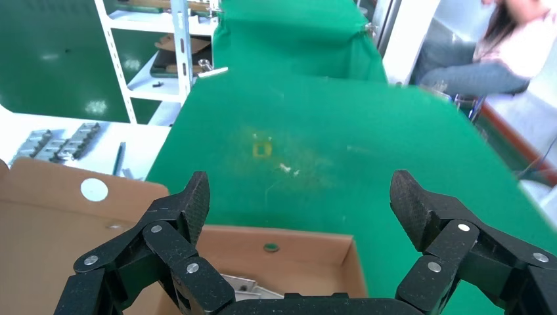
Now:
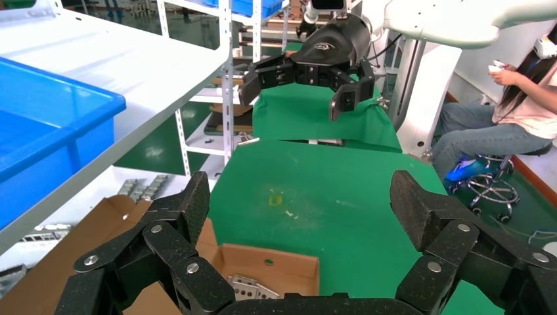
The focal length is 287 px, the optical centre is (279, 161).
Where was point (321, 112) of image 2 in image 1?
[298, 42]
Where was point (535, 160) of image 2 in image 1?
[502, 101]
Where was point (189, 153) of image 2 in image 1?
[134, 100]
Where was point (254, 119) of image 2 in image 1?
[214, 50]
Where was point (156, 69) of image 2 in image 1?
out of view
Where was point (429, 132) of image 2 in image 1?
[410, 70]
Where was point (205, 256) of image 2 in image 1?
hidden
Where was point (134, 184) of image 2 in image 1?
[46, 137]
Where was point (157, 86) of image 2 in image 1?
out of view
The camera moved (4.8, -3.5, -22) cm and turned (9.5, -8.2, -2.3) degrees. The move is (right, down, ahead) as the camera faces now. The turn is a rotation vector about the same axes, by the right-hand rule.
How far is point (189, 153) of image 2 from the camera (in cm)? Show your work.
Match in image 1: (134, 100)
Lens distortion: small
Without the rotation = (134, 100) rotated by (-9.5, 8.2, 2.3) degrees = (186, 146)
Parallax in y = 146 - 153 = -7 px, too small to triangulate
Estimated depth ≈ 213.9 cm
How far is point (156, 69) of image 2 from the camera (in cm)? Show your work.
Match in image 1: out of view, so can't triangulate
Estimated depth ≈ 58.3 cm
